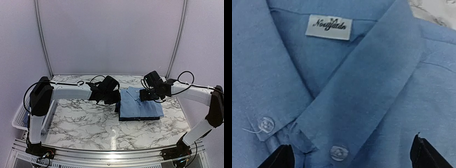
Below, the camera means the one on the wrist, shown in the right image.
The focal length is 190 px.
### What is the depth gap between the gripper fingertips and the collar at pixel 340,66, along the approach direction only? [inches]
Roughly 2.2 inches.

### Give the two-axis move, ignoring depth, that centers the gripper on the collar at pixel 340,66. [inches]
Move the gripper 0.2 inches left and 1.0 inches up.

